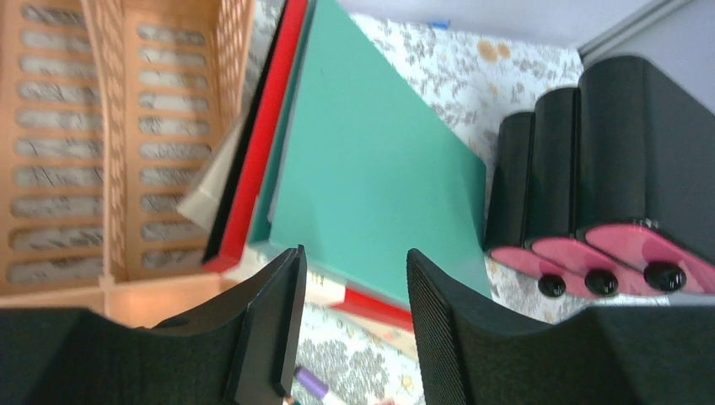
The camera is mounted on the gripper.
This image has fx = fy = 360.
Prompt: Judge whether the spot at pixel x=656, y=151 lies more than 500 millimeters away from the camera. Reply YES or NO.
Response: NO

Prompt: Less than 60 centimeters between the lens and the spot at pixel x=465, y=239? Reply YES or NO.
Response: YES

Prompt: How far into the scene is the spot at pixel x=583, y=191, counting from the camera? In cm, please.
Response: 34.2 centimeters

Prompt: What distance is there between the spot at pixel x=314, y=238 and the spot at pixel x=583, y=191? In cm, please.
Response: 27.5 centimeters

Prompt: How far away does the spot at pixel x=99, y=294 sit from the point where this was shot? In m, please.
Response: 0.201 meters

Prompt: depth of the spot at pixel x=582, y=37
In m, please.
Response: 0.665 meters

